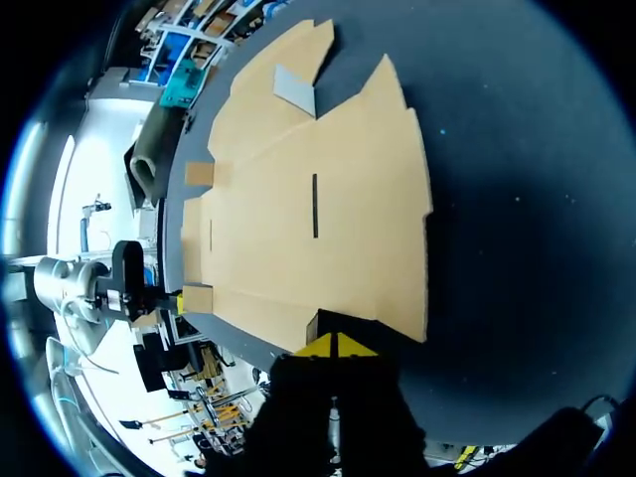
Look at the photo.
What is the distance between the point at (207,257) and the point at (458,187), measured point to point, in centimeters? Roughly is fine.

roughly 30 cm

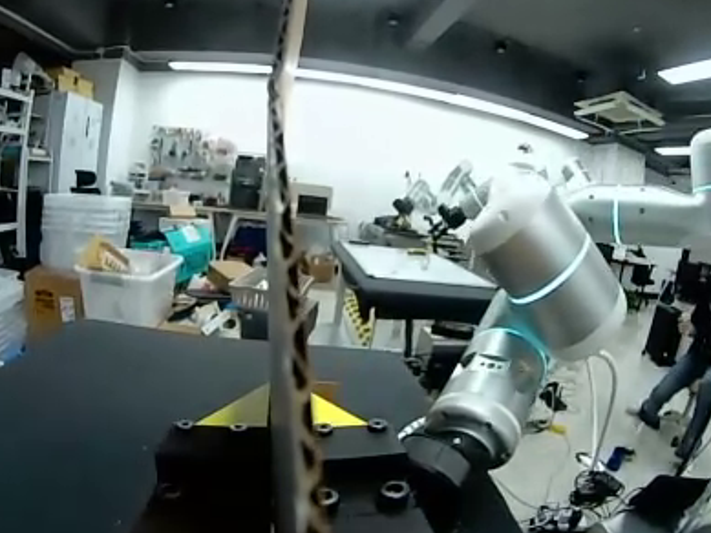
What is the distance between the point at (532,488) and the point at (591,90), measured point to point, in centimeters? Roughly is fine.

roughly 529 cm

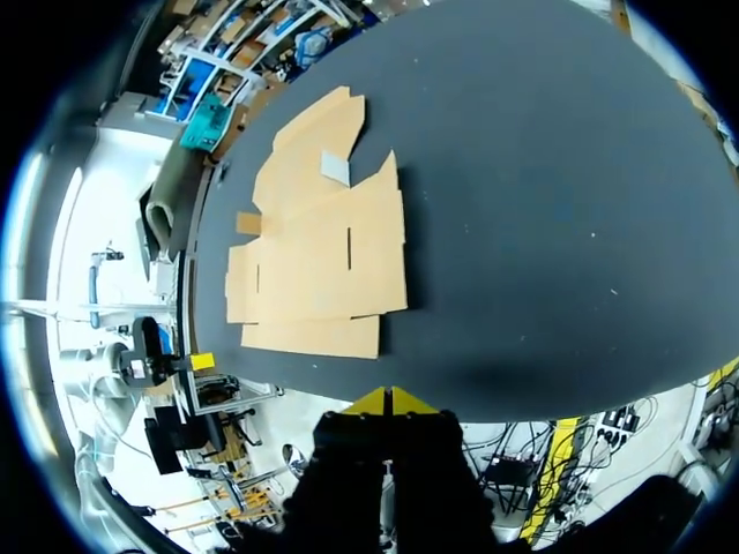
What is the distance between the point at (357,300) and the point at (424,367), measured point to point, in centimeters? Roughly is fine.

roughly 9 cm

